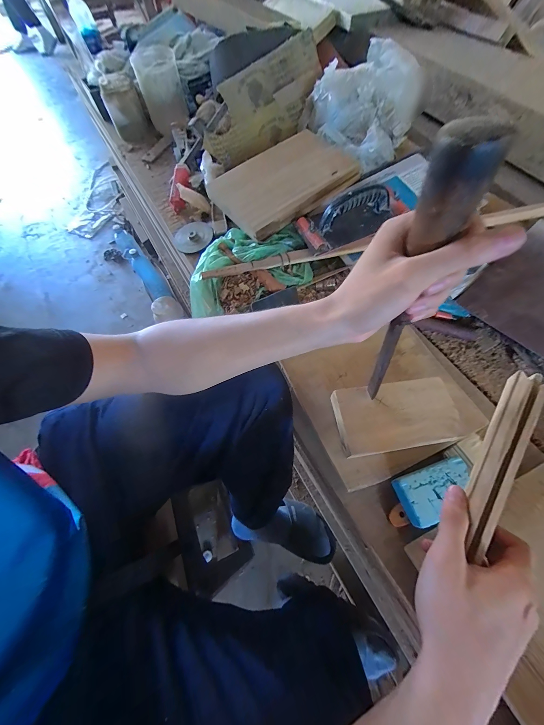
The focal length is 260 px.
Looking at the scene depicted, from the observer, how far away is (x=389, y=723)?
17.8cm

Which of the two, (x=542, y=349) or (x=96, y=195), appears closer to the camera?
(x=542, y=349)

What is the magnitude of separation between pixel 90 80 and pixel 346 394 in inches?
57.72

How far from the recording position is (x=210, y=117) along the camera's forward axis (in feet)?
2.303

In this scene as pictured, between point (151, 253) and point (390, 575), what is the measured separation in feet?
5.831

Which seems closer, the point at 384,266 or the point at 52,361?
the point at 384,266

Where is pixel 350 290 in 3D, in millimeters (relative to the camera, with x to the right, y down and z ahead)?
(62, -57, 205)

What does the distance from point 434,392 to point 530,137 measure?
0.831 m

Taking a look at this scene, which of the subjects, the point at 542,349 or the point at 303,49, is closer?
the point at 542,349

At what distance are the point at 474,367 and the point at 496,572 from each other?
36.7 cm

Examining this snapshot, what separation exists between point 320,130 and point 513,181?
0.554 metres

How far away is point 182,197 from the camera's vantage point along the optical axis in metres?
0.646

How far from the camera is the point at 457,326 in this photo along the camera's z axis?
0.500m

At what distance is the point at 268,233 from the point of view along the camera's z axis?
1.776 feet

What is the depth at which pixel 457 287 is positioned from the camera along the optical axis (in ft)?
1.528

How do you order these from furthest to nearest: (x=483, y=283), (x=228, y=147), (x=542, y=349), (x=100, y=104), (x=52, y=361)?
(x=100, y=104)
(x=228, y=147)
(x=483, y=283)
(x=542, y=349)
(x=52, y=361)

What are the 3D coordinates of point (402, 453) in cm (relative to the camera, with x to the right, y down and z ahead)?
(19.0, 13.3, 38.1)

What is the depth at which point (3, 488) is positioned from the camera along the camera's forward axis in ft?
0.683

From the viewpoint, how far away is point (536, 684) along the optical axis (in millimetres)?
239

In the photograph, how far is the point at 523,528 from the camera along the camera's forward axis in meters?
0.335

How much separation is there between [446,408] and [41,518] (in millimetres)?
480

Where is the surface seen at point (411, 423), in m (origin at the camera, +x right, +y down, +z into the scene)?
(0.197, 0.086, 0.368)

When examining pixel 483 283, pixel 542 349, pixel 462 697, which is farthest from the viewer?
pixel 483 283
